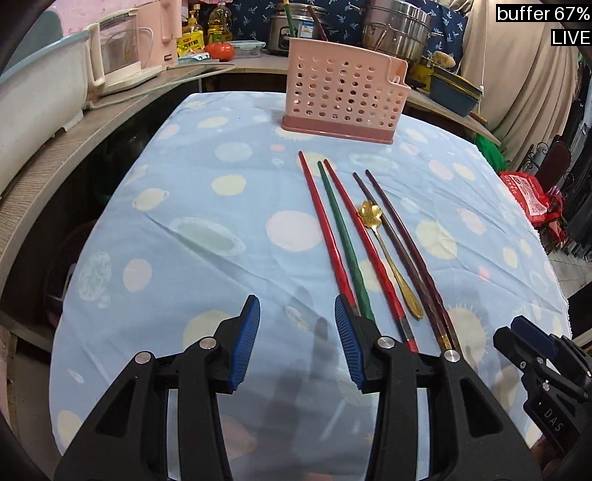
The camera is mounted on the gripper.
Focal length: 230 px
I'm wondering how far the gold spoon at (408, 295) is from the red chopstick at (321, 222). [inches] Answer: 3.9 in
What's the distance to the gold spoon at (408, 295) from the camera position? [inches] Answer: 6.6 in
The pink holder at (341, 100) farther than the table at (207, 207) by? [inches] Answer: 2.9 in
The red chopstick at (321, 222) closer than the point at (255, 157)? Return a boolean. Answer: True
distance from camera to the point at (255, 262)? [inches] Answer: 6.9 in
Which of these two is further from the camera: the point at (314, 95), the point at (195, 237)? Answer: The point at (314, 95)
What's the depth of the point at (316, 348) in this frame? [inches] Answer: 5.4 in
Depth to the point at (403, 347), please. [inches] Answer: 2.8 in
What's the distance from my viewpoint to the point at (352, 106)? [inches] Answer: 11.1 in
